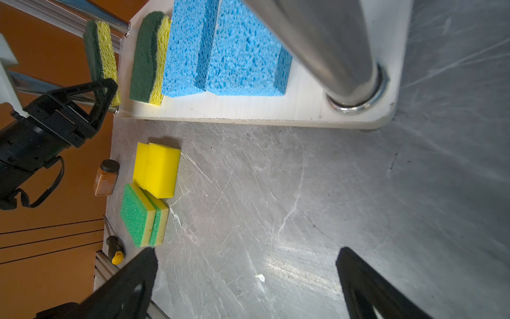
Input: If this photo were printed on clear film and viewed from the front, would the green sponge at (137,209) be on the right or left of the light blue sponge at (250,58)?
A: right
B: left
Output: B
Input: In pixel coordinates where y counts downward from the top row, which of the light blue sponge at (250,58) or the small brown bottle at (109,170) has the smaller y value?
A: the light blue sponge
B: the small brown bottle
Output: A
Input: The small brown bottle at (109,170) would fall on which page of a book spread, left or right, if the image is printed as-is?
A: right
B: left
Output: B
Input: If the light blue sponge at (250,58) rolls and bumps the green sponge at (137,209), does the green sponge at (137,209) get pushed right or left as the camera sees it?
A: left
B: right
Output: A
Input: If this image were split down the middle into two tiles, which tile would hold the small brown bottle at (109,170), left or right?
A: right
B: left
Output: B
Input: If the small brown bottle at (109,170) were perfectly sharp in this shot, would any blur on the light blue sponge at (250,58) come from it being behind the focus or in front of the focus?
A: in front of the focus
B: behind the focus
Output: A
